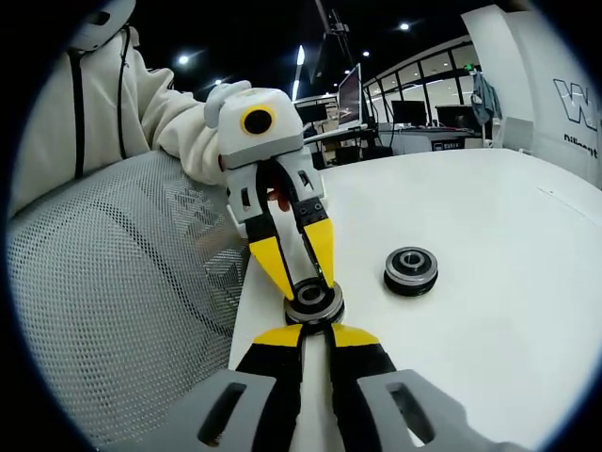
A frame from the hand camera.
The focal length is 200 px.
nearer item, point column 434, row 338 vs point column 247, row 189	point column 434, row 338
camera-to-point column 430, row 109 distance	307 centimeters
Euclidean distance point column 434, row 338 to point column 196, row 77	460 centimeters
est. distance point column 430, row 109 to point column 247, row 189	464 centimeters
